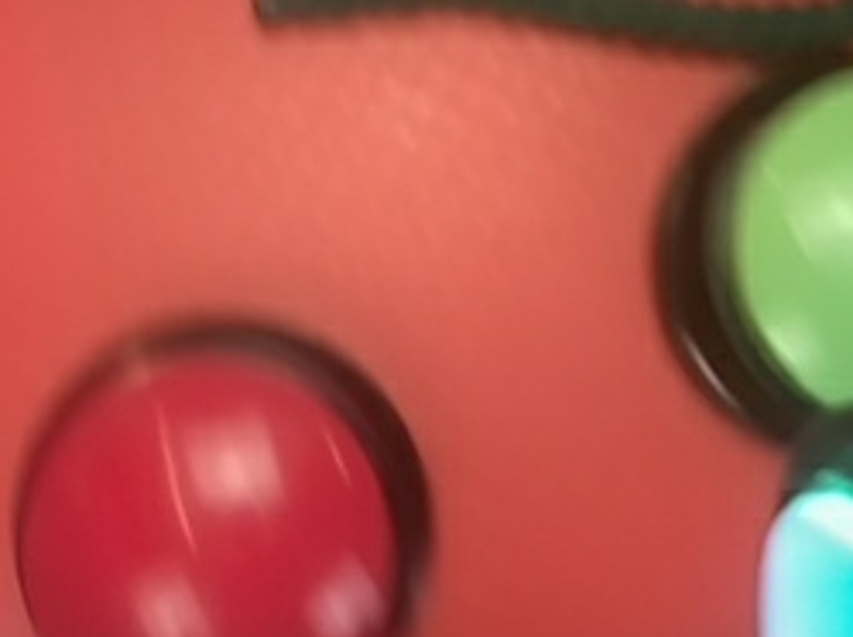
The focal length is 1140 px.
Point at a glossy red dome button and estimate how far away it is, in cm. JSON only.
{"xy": [224, 494], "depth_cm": 21.3}
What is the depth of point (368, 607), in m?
0.21
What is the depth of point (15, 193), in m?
0.26
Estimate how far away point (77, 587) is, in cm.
21.3
